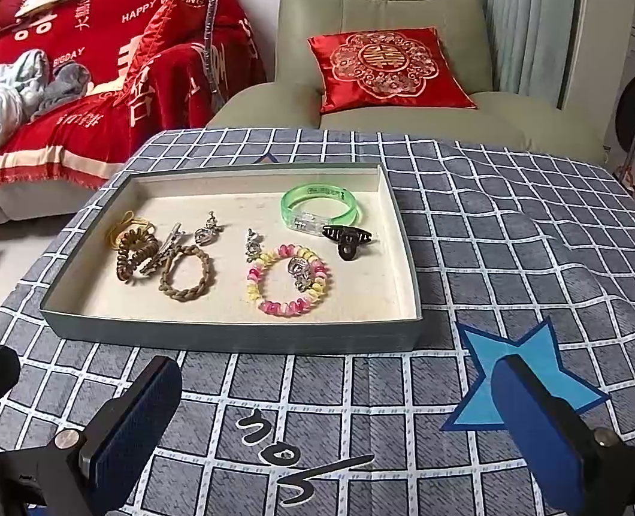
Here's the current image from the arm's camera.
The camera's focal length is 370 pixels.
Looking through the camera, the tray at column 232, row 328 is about 22.5 centimeters away.
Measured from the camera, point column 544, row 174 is 44.2 centimeters away.
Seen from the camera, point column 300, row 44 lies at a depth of 109.0 centimeters.
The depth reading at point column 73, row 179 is 98.3 centimeters.
